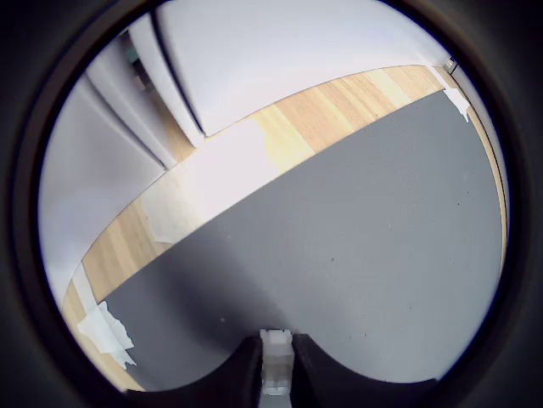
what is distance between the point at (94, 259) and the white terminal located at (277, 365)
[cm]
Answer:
10.6
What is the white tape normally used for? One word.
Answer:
Sticking
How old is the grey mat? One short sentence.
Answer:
The photo can't show how old the mat is.
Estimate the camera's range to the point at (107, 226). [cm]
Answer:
8.9
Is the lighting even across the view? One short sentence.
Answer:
No, there is a bright patch on the wooden surface and a darker shadow on the grey mat.
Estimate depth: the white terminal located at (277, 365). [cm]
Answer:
6.3
